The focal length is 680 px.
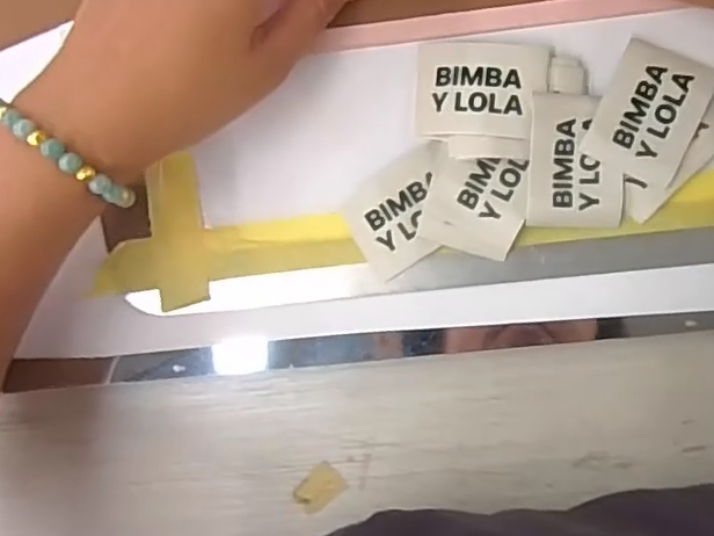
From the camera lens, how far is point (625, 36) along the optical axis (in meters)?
0.275

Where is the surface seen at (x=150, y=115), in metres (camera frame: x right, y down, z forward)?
(-0.076, -0.057, 0.260)

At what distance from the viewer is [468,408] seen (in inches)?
12.93

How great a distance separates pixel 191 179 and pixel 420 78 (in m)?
0.115

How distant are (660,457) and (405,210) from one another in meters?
0.167

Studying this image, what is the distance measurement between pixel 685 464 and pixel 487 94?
7.68 inches

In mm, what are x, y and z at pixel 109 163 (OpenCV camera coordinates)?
(-92, -40, 266)

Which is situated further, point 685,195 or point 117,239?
point 117,239

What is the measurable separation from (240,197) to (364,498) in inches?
6.13

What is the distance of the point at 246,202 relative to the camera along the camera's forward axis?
31.9 cm

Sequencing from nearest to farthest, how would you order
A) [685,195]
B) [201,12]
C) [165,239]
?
[201,12], [685,195], [165,239]

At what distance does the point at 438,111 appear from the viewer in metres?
0.291

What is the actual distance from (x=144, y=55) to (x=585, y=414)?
24.3 centimetres

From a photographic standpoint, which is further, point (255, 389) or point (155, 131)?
point (255, 389)

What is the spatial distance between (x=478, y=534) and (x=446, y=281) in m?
0.107

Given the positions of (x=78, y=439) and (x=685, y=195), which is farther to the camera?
(x=78, y=439)

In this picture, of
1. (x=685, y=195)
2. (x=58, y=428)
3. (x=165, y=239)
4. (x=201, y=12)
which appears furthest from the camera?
(x=58, y=428)

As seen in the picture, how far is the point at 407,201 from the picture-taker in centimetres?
29.9

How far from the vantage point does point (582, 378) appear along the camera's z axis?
31.3 centimetres

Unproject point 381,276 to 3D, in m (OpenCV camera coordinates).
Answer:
(0.012, 0.004, 0.308)

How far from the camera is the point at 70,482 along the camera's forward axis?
37.8cm

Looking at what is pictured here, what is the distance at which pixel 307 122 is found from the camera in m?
0.310

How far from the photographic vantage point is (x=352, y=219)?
305 mm
